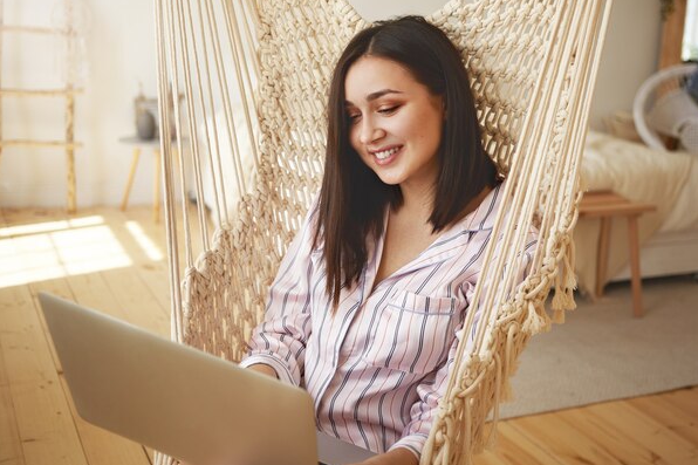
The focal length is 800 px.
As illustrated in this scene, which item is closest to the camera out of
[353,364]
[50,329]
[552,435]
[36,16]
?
[50,329]

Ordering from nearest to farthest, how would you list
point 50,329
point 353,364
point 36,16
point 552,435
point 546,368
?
1. point 50,329
2. point 353,364
3. point 552,435
4. point 546,368
5. point 36,16

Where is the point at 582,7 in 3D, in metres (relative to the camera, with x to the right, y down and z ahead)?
(0.31, -0.30, 1.07)

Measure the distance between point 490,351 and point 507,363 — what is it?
0.04 meters

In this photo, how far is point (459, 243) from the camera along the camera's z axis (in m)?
1.25

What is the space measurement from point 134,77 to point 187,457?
376cm

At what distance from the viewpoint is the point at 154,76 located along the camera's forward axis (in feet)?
14.6

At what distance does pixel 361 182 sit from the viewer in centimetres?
138

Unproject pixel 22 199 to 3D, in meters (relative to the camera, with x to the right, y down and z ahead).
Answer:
(-1.77, -0.18, 4.32)

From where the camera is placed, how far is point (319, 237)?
1.41m

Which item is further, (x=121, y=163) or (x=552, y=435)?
(x=121, y=163)

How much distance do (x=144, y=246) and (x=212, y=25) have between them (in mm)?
2354

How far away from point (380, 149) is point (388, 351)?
1.06 feet

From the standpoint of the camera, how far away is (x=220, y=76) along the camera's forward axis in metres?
1.53

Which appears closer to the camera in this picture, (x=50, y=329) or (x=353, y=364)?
(x=50, y=329)

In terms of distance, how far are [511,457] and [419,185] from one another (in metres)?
1.03

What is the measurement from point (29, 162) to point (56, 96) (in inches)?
15.1

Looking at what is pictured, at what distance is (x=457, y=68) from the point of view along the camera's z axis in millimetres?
1287

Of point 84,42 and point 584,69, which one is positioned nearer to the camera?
point 584,69

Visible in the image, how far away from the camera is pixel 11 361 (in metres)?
2.48

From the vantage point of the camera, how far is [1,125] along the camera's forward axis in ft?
13.8

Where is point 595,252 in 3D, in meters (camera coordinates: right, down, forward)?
(0.98, 0.08, 3.18)

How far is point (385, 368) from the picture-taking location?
124 cm
